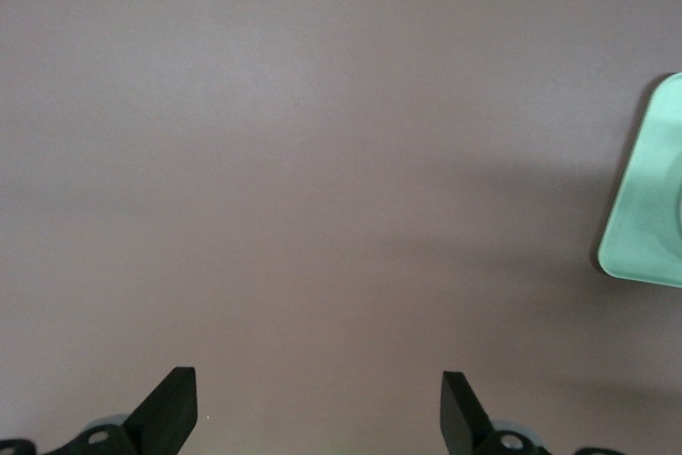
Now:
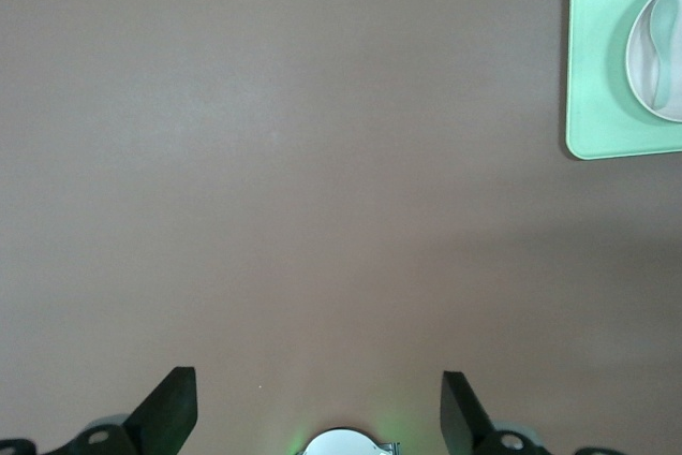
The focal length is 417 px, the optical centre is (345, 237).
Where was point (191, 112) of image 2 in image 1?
[197, 114]
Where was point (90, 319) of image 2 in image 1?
[36, 305]
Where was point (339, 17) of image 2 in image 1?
[390, 54]
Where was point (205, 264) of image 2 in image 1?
[176, 280]
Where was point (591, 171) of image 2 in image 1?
[613, 287]
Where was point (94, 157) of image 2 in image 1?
[76, 134]
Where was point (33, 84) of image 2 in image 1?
[20, 34]
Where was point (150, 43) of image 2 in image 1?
[168, 25]
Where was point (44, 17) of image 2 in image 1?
out of view
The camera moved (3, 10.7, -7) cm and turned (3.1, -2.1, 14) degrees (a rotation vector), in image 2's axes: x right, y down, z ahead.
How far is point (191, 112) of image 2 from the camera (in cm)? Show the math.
Same point in image 1: (197, 114)
Lens distortion: small
With the camera's turn undone = (197, 114) rotated by (-3.1, 2.1, -14) degrees = (194, 176)
Shift in y = 176 - 112 = 64 px
Pixels from centre = 176 - 237 = -61 px
Depth = (focal length · move down - pixels from centre · move ahead) / shift = (417 · 10.7 - (-61) · (-7)) / 64 = (4461.9 - 427) / 64 = 4034.9 / 64 = 63.0 cm
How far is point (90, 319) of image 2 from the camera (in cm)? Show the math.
Same point in image 1: (36, 305)
Lens distortion: small
With the camera's turn undone = (36, 305) rotated by (-3.1, 2.1, -14) degrees = (82, 397)
Shift in y = 397 - 319 = 78 px
Pixels from centre = 397 - 237 = 160 px
Depth = (focal length · move down - pixels from centre · move ahead) / shift = (417 · 10.7 - 160 · (-7)) / 78 = (4461.9 - (-1120)) / 78 = 5581.9 / 78 = 71.6 cm
